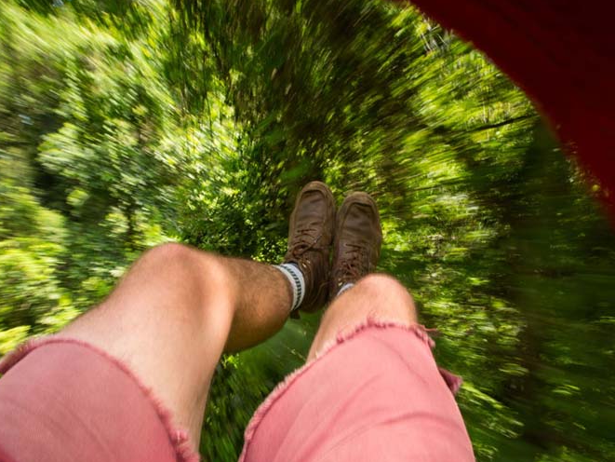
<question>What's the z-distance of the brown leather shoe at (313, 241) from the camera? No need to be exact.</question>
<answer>105 centimetres</answer>
